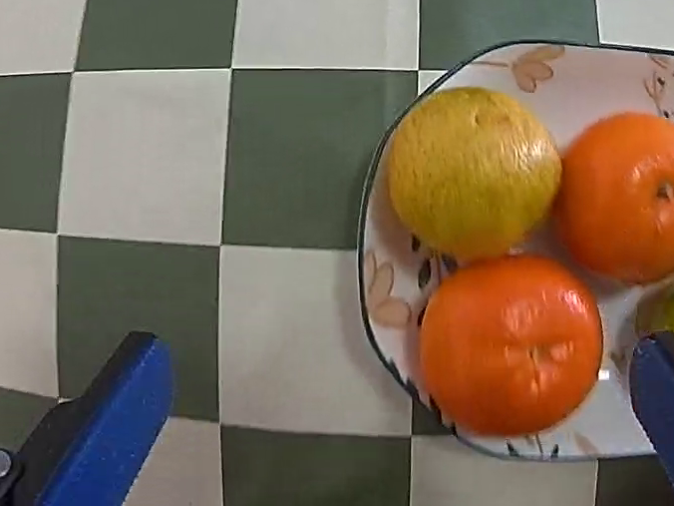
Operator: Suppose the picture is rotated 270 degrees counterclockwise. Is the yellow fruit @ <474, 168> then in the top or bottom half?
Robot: bottom
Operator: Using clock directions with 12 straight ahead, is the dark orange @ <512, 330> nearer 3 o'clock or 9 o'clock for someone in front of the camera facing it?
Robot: 9 o'clock
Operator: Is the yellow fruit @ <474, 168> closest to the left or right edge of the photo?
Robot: right
